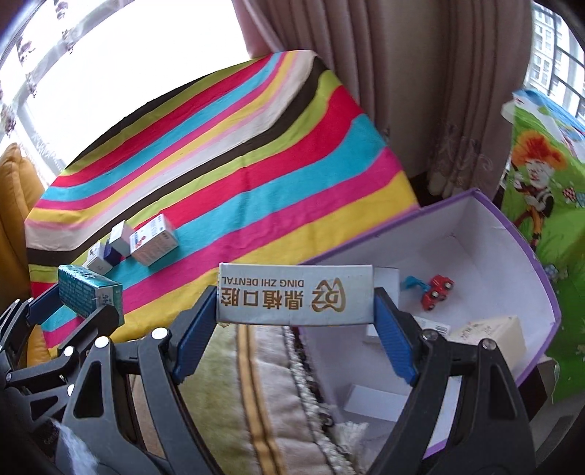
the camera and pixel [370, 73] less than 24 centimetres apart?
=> nope
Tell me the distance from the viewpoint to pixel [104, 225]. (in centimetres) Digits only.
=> 38.5
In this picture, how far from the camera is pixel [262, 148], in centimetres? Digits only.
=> 39.9
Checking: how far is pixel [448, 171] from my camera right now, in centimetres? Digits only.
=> 77.2
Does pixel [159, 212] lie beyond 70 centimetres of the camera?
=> nope
